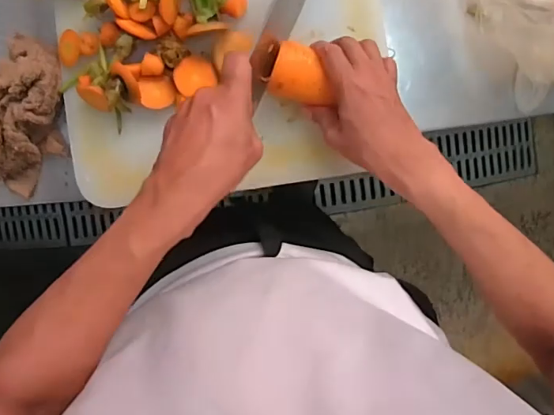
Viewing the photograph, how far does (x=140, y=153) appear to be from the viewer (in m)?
0.487

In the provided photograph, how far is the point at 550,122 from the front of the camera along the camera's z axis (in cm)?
150.8

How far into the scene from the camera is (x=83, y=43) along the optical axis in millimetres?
448

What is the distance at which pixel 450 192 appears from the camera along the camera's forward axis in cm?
38.3

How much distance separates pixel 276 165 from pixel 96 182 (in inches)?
7.44

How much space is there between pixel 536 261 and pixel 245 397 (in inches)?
10.29

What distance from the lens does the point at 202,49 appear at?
475 millimetres

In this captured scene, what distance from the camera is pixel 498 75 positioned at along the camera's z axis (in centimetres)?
52.5

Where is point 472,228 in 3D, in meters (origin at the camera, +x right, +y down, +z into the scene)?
(0.160, 0.021, 0.376)

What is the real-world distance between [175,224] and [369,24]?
0.297 meters

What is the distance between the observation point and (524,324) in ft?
1.207

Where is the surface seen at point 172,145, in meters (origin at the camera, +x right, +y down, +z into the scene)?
(-0.080, -0.047, 0.365)

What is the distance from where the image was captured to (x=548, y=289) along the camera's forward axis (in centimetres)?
35.7

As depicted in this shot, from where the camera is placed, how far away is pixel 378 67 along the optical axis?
418 millimetres

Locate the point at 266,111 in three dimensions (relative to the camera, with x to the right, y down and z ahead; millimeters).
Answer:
(-11, -96, 482)
